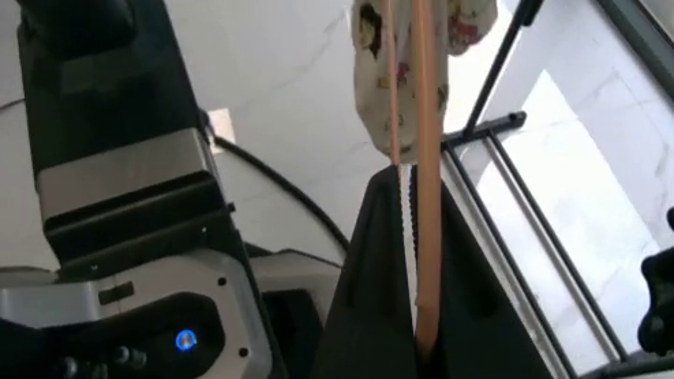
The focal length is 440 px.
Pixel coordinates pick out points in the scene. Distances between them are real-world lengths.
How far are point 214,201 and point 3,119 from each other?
1.219m

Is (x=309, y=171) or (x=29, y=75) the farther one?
(x=309, y=171)

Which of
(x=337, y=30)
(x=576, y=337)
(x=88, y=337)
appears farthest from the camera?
(x=337, y=30)

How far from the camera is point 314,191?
1.199 metres

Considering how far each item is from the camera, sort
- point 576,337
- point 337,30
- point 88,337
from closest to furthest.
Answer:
point 88,337 → point 576,337 → point 337,30

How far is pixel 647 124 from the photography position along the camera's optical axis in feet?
4.109

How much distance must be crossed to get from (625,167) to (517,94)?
37.0 cm

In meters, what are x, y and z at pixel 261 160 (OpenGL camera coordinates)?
(-0.208, 0.082, -1.243)

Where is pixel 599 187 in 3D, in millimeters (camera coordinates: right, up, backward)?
(724, 6, -1156)

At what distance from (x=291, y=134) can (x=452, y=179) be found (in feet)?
1.554

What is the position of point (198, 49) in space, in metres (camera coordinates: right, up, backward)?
(-0.432, 0.441, -1.409)

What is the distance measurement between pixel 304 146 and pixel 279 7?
0.555 metres

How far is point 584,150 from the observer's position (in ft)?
3.973

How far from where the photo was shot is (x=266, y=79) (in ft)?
4.457

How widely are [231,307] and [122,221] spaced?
0.128 m

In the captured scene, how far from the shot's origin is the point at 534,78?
1.337 meters

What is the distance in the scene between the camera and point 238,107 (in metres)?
1.318

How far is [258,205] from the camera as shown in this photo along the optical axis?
1.188 m

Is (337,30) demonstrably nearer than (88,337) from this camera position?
No

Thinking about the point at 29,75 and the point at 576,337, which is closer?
the point at 29,75

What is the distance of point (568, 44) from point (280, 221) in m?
1.102

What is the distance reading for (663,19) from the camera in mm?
1341

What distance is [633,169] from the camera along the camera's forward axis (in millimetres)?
1180
